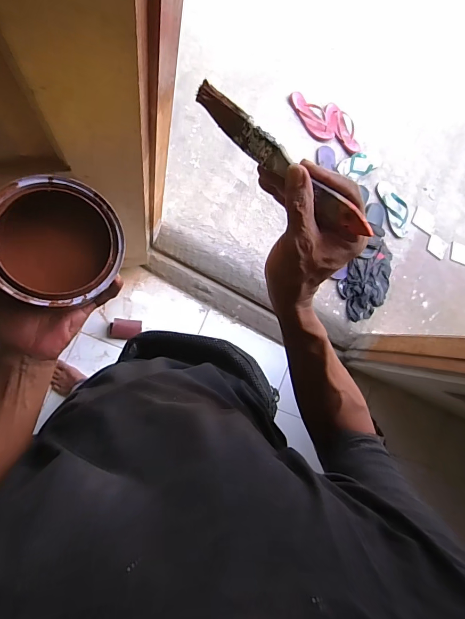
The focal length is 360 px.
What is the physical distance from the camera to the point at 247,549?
0.227m

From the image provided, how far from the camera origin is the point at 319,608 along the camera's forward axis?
0.205 m

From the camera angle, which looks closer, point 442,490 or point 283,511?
point 283,511

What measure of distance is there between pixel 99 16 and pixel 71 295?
210 mm

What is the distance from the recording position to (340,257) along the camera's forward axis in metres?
0.308

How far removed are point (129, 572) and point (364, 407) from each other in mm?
308

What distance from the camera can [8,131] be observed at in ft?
1.268

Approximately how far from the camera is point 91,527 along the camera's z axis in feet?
0.812

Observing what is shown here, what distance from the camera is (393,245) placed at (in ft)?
4.760

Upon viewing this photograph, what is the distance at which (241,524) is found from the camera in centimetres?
24.3

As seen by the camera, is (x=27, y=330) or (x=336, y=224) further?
(x=27, y=330)

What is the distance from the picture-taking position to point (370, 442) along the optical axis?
1.325 feet

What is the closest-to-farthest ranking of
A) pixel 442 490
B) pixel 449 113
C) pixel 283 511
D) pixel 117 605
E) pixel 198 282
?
pixel 117 605 < pixel 283 511 < pixel 198 282 < pixel 449 113 < pixel 442 490

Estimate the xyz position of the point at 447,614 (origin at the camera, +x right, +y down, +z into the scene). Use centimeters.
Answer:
(12.6, 17.8, 21.5)

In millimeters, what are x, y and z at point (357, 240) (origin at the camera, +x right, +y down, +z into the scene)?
(107, -59, 305)

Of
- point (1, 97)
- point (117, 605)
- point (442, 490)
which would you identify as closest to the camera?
point (117, 605)

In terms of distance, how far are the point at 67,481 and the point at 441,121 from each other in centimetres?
194.6

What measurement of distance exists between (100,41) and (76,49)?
2.1 cm

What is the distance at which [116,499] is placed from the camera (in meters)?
0.270

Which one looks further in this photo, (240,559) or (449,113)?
(449,113)

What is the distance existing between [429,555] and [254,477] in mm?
127

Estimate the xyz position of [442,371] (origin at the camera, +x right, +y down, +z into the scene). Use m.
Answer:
(0.632, 0.185, 1.077)
